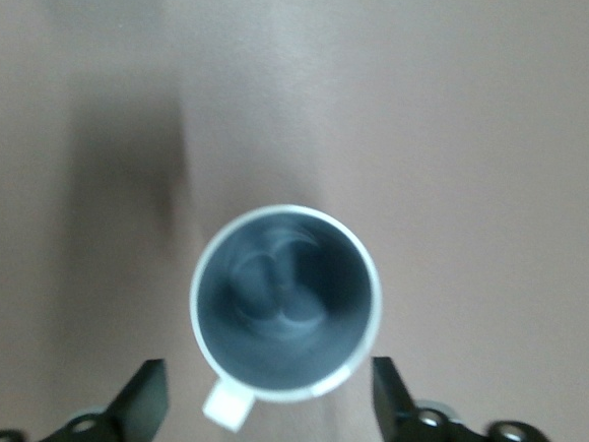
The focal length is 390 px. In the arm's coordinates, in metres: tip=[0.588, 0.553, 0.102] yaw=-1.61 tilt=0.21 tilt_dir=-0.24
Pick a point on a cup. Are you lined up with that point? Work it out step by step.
Cup: at (285, 294)
Going straight down, the gripper lands at: (272, 335)
Offset right in the picture ≈ 0.009 m
Offset up in the picture ≈ 0.022 m
Picture right, in the arm's axes = (cos(yaw), sin(yaw)) = (cos(-1.61), sin(-1.61)) = (-0.039, -0.999)
Picture up, in the arm's axes = (-sin(yaw), cos(yaw)) = (0.999, -0.039)
Move = offset right × picture right + offset up × picture up = 0.009 × (-0.039, -0.999) + 0.022 × (0.999, -0.039) = (0.022, -0.010) m
Target = tip + move = (0.588, 0.553) + (0.022, -0.010) = (0.610, 0.543) m
Length of the move = √(0.022² + (-0.010)²) = 0.024 m
Lined up (within 0.02 m)? 0.024 ≥ 0.02, so no
